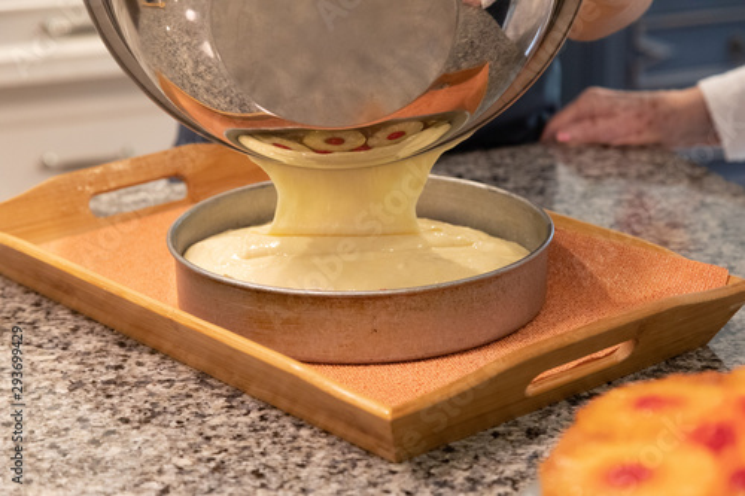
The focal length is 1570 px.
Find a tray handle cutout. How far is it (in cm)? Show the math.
Pixel: (580, 368)
Edge pixels: (525, 390), (635, 344)
Size in pixels = √((635 - 525)² + (390 - 344)²) = 119 px
Actual size ≈ 6.9 cm
Depth = focal length · actual size / size in pixels = 1570 · 6.9 / 119 = 91.0 cm
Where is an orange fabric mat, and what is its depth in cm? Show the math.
Pixel: (568, 292)
Edge pixels: (43, 245), (717, 286)
Size in pixels = √((717 - 43)² + (286 - 245)²) = 675 px
Actual size ≈ 44.3 cm
Depth = focal length · actual size / size in pixels = 1570 · 44.3 / 675 = 103.0 cm
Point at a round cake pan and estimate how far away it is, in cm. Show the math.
Pixel: (371, 310)
Edge pixels: (178, 289), (544, 277)
Size in pixels = √((544 - 178)² + (289 - 277)²) = 366 px
Actual size ≈ 21.7 cm
Depth = focal length · actual size / size in pixels = 1570 · 21.7 / 366 = 93.1 cm
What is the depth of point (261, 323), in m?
0.929
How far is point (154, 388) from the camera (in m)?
0.926
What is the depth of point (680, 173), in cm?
131.8
